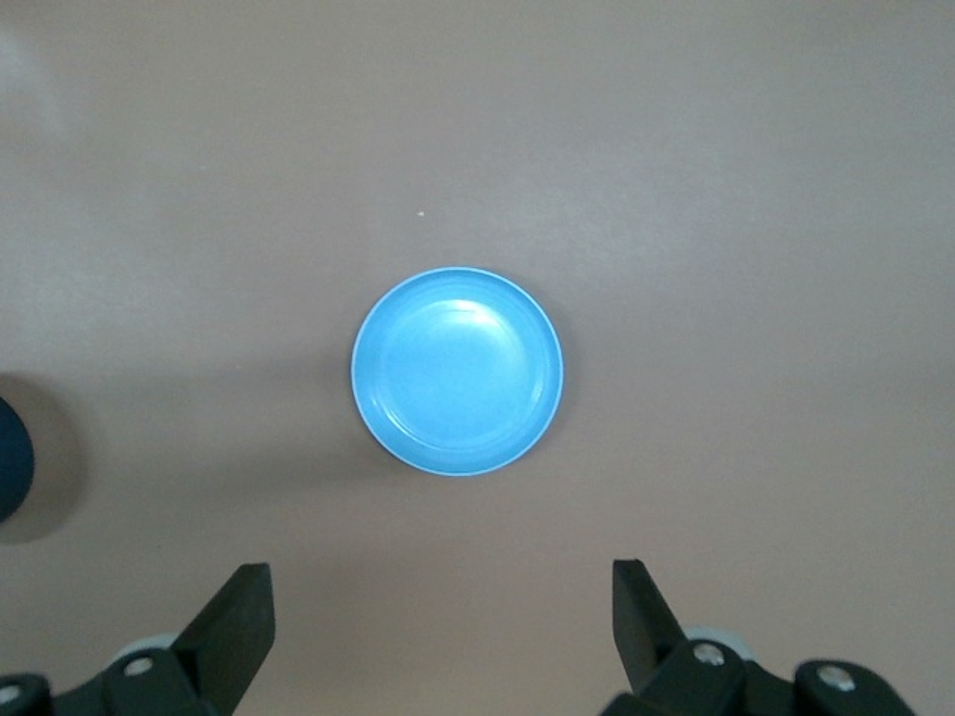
Question: In the wrist camera image, does the gripper need to move up or down to point straight at the blue plate at pixel <455, 358>?
Answer: Up

Question: if the hand moves 30 inches straight ahead, does it still fall short of the blue plate at pixel <455, 358>
Answer: No

